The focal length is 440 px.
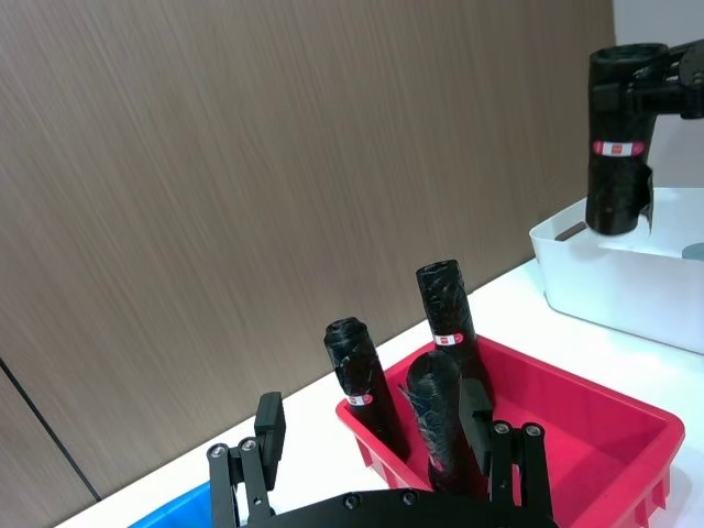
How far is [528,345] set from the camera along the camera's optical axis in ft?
1.806

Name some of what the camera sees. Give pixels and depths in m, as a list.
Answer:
- white box (615,287): 0.486 m

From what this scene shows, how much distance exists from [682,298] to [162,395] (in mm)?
583

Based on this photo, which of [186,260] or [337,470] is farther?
[186,260]

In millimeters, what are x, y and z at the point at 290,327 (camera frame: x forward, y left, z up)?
(584, 84, -93)

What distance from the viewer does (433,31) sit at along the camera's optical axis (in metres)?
0.595

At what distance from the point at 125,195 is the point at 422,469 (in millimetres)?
419

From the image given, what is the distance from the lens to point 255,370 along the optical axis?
0.573 meters

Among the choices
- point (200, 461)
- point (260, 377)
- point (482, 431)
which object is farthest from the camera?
point (260, 377)

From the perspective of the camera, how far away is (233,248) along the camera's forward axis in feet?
1.738

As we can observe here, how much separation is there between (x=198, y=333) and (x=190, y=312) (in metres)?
0.029

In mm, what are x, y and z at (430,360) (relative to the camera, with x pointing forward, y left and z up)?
(299, -53, -70)

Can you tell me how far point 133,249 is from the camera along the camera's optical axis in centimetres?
48.1

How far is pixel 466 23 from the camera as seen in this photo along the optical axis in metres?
0.615

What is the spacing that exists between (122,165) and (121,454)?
0.341 m

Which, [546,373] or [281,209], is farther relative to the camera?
[281,209]

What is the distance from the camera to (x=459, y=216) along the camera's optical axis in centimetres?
67.6

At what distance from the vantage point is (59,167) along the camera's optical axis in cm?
43.7
